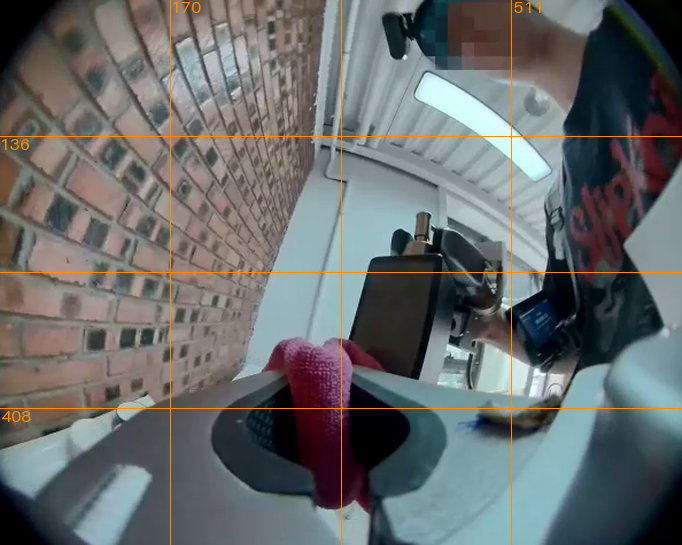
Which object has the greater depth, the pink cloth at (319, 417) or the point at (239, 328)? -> the point at (239, 328)
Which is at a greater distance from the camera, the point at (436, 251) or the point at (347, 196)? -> the point at (347, 196)
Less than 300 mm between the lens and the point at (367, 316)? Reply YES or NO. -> YES
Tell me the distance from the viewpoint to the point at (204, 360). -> around 546 mm
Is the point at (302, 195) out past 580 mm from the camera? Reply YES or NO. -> YES
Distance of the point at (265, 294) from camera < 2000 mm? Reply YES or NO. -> YES
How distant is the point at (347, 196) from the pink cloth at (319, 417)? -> around 1569 mm
